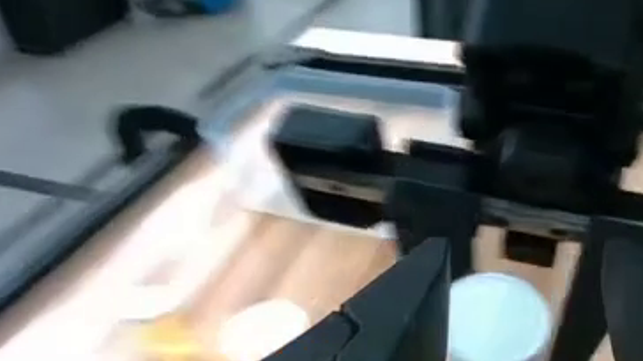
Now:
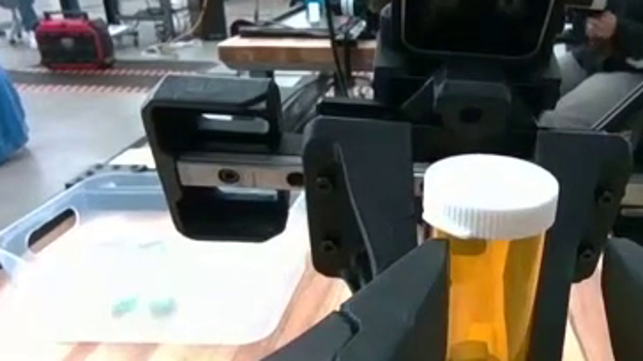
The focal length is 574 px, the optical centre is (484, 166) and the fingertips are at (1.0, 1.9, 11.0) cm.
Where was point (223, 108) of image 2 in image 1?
[331, 148]
